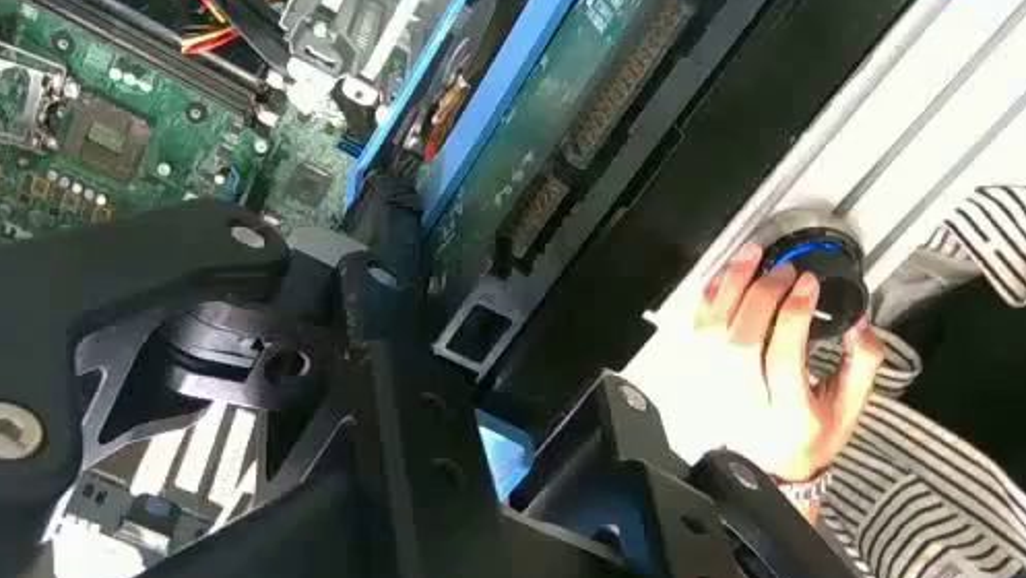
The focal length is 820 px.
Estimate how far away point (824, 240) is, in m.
0.47
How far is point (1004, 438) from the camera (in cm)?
69.7
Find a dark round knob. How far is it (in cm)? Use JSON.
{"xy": [822, 252], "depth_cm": 46.4}
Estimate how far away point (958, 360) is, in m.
0.73
